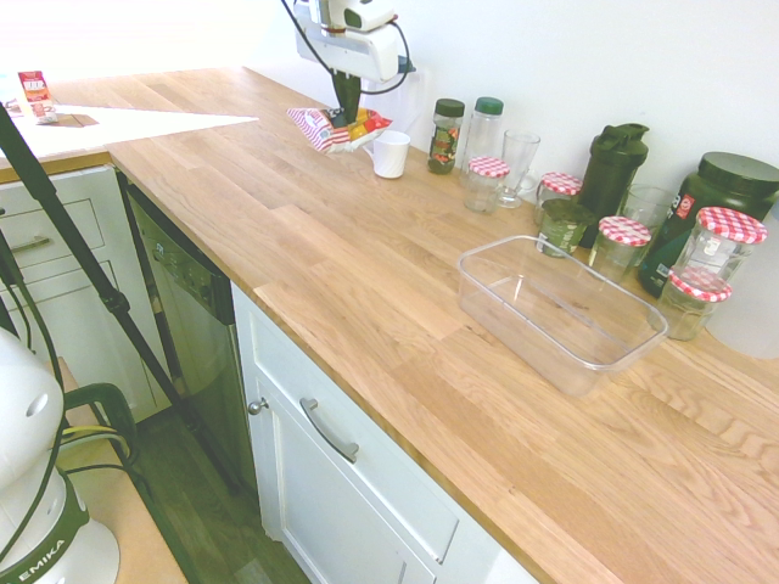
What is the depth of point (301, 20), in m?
0.760
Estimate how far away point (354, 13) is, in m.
0.665
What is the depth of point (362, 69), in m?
0.739
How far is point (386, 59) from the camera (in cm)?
70.4
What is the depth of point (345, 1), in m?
0.669
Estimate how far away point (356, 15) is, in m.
0.665
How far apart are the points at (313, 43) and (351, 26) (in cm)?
11.9
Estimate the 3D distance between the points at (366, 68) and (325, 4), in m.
0.103
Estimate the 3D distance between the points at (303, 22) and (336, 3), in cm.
11.4
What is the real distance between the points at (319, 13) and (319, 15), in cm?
0.2
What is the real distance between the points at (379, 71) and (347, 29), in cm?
7.2
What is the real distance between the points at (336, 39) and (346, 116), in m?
0.131
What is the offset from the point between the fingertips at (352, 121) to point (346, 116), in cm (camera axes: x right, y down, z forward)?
-1.0, -0.4, -1.4
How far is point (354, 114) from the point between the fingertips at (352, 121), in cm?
1.8
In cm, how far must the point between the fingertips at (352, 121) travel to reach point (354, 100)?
4.7
